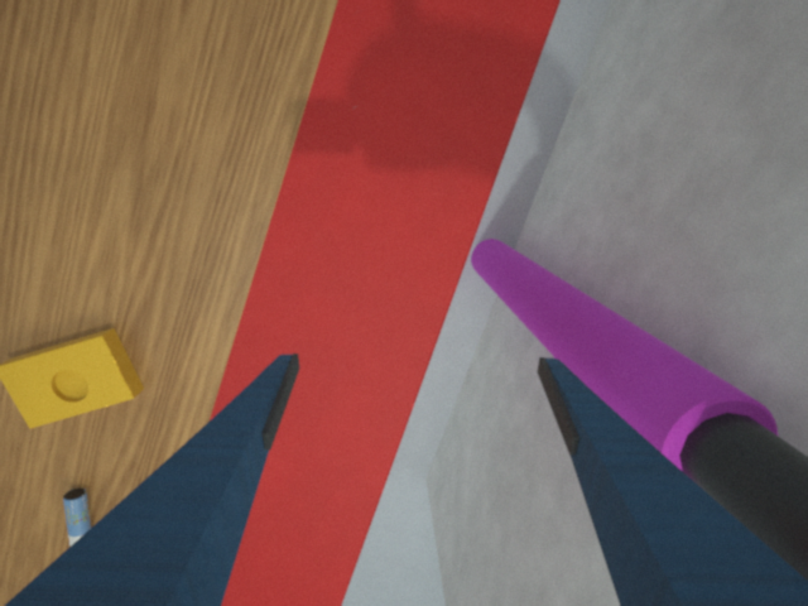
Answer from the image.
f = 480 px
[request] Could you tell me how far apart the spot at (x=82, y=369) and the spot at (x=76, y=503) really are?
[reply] 11.0 cm
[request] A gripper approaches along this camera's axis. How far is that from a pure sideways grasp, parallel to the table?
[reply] 73 degrees
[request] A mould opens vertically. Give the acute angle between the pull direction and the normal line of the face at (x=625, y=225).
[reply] 90 degrees
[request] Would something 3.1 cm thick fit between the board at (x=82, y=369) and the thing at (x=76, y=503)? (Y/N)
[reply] Y
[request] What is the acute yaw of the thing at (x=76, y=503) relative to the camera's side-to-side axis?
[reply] 85 degrees
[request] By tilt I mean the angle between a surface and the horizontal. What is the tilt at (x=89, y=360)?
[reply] 0 degrees
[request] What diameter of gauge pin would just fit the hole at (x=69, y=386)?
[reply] 2.4 cm
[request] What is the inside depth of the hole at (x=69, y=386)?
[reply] 0.5 cm
